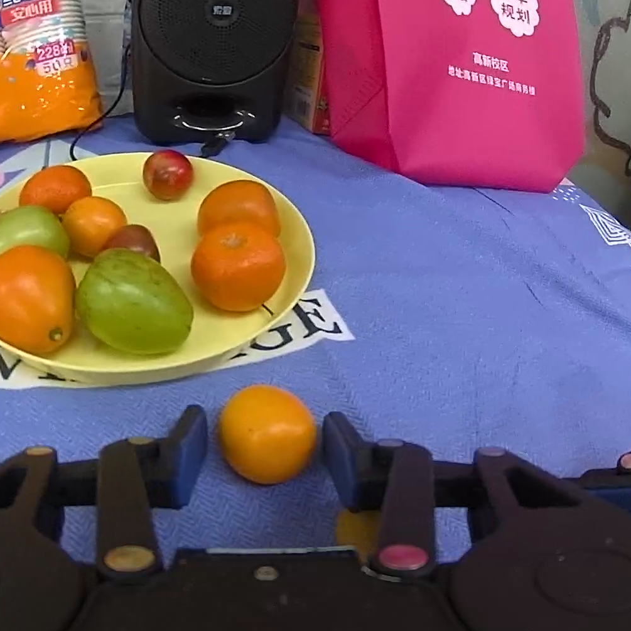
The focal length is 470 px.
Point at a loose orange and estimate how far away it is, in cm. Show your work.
Location: (267, 433)
Endpoints: (266, 385), (266, 485)
Size in the image = 485 - 385 = 100 px
Physical size ≈ 3.2 cm
Distance from the camera = focal length × physical size / size in the image = 470 × 3.2 / 100 = 15.0 cm
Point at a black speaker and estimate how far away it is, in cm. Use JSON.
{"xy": [216, 13], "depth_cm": 29.1}
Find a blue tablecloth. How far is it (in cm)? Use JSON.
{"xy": [466, 296], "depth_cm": 24.9}
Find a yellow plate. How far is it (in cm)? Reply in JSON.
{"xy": [297, 270], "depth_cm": 22.3}
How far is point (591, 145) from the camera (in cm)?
71.9
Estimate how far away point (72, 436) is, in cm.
14.9
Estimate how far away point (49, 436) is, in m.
0.147
